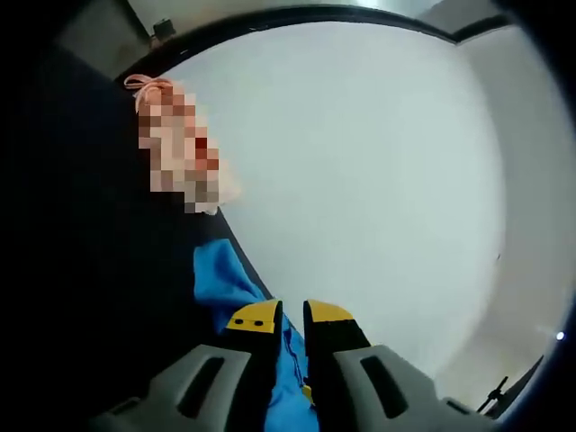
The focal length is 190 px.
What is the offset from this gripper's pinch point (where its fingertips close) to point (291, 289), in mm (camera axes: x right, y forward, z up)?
(0, 322, -132)

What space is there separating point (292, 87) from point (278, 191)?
24.3cm

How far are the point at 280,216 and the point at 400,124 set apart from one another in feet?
1.390

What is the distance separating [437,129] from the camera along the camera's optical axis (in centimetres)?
46.4

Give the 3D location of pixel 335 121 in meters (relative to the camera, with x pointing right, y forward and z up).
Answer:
(0.100, 0.396, 0.216)

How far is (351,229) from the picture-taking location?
0.449 meters

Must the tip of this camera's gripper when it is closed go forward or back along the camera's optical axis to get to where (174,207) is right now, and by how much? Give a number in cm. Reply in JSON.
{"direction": "forward", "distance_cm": 5.0}

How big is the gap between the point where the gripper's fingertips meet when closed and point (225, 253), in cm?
8.4

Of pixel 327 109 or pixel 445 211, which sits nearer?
pixel 327 109

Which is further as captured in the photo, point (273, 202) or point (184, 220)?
point (273, 202)

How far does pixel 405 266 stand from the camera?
51.1cm

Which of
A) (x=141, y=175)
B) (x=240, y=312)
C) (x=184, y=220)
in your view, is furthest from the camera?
(x=184, y=220)

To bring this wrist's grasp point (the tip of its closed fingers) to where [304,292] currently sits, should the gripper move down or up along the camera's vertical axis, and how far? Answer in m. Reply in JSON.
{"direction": "down", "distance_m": 0.144}

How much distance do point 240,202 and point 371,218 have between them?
31.7 cm

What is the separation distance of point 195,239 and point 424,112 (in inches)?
27.47

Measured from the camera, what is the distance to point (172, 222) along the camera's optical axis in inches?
6.19

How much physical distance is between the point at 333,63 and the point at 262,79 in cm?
19.5

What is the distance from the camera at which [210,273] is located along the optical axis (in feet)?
0.519

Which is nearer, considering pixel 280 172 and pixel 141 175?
pixel 141 175

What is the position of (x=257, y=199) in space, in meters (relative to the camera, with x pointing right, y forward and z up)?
(-0.072, 0.395, 0.034)

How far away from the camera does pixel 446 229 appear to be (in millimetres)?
536

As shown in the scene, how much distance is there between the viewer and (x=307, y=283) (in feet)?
1.480

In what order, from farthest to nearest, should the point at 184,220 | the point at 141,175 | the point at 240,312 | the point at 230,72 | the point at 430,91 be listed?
the point at 430,91 → the point at 230,72 → the point at 184,220 → the point at 141,175 → the point at 240,312

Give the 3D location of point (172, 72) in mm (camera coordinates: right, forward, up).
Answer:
(-290, 292, 347)

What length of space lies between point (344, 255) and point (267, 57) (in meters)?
0.526

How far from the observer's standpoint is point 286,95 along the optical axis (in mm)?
364

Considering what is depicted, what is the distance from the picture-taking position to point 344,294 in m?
0.480
